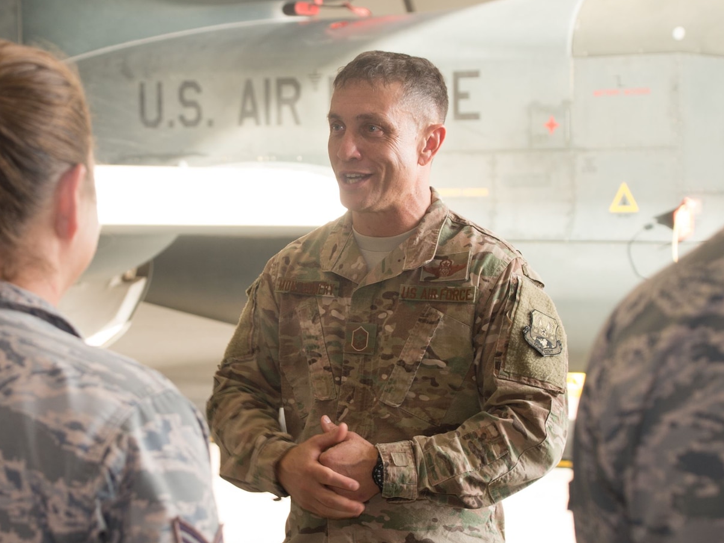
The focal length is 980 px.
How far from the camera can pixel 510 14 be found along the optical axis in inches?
201

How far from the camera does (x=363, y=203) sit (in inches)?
83.2

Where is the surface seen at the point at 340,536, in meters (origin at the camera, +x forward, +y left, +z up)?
(1.95, 0.04, -0.52)

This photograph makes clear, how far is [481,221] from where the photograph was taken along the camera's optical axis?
5085 millimetres

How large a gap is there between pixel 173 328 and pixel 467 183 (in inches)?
360

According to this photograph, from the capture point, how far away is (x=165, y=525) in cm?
101

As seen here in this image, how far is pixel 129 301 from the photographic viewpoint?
22.3ft

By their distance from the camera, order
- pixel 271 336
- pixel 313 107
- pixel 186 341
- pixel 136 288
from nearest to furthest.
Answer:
1. pixel 271 336
2. pixel 313 107
3. pixel 136 288
4. pixel 186 341

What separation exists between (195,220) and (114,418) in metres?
4.24

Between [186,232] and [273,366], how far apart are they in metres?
3.25

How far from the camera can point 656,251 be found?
4.76m

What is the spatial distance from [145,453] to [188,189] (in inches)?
170

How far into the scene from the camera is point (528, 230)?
499 cm

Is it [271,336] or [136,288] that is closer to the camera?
[271,336]

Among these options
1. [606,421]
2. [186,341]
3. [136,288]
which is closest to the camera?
[606,421]

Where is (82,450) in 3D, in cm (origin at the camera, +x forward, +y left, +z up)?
(102, 30, -19)

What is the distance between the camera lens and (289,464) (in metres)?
1.89

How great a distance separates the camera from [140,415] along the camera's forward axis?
3.45ft

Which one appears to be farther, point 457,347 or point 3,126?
point 457,347

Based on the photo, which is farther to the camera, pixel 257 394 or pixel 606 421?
pixel 257 394

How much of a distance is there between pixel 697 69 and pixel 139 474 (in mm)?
4094

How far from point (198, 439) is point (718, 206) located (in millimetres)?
3936

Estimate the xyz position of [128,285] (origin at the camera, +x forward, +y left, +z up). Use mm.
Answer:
(6880, 1655, -101)
